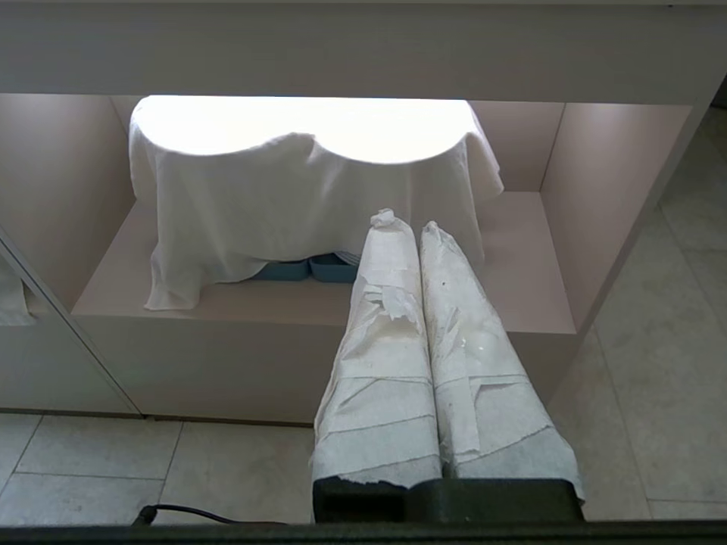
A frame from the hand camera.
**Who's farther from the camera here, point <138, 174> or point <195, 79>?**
Point <138, 174>

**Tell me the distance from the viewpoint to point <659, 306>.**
Approximately 126.9 cm

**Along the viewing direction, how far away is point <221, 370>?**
Approximately 91.3 cm

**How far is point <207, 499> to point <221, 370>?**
Approximately 29.9 cm

